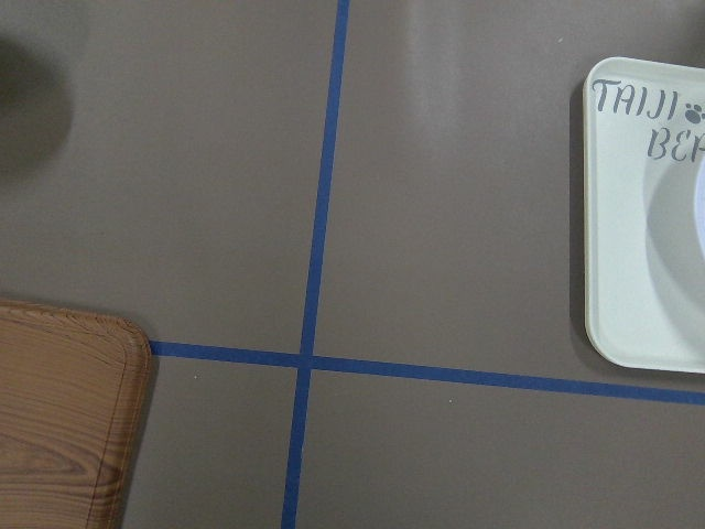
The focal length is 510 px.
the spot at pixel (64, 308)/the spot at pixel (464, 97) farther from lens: the spot at pixel (464, 97)
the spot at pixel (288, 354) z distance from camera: 15.2 inches
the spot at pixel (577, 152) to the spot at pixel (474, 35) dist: 5.4 inches
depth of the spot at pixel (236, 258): 15.6 inches
